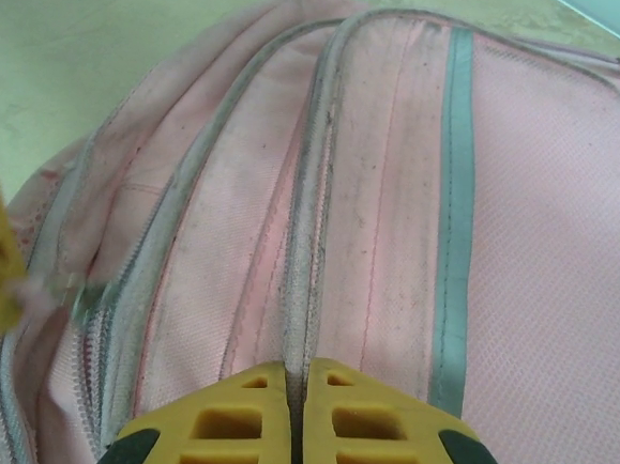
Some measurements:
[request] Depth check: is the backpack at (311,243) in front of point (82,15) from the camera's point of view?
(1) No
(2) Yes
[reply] 2
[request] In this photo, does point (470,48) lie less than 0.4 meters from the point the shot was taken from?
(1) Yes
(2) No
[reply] 1
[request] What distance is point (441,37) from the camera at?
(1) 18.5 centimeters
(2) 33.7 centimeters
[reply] 1
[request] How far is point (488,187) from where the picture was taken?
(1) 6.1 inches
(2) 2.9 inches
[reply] 1
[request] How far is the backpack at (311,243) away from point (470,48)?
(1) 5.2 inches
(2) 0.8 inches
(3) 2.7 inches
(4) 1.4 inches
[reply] 1
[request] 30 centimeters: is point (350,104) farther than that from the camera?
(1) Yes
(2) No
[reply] 2
